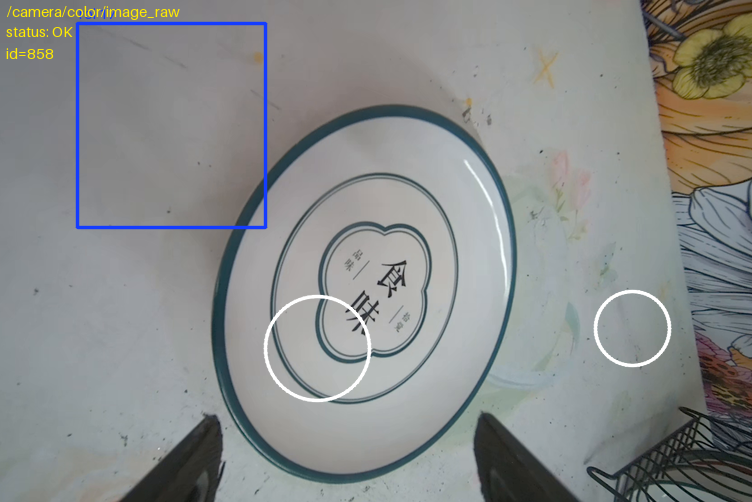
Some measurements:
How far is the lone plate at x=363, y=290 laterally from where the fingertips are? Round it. right by 0.01 meters
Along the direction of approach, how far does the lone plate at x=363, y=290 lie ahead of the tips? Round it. 0.08 meters
